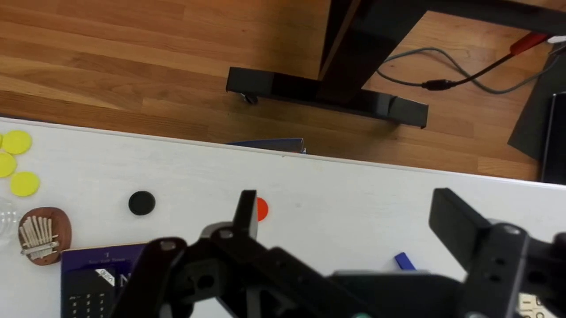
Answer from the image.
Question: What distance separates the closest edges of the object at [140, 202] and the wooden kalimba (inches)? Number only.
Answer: 2.8

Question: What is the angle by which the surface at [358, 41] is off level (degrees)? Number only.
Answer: 87

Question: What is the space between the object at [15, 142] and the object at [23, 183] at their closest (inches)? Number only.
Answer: 1.0

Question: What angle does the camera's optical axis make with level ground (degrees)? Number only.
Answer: 80

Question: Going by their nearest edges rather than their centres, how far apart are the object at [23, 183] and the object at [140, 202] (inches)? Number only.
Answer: 4.6

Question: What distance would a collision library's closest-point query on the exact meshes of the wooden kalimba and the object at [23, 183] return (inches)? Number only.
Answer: 1.0

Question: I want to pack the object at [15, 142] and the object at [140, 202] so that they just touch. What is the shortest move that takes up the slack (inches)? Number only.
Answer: 5.9

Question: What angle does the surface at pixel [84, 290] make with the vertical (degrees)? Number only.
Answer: 88

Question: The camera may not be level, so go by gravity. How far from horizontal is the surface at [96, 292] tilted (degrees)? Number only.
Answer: 5

